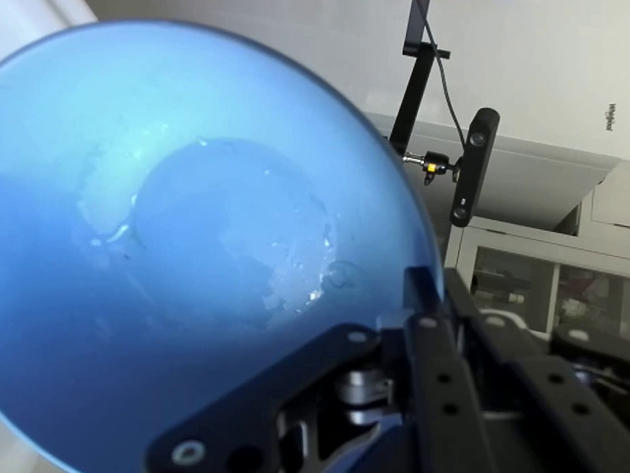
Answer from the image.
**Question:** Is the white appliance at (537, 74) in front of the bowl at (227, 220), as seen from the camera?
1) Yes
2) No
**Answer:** 2) No

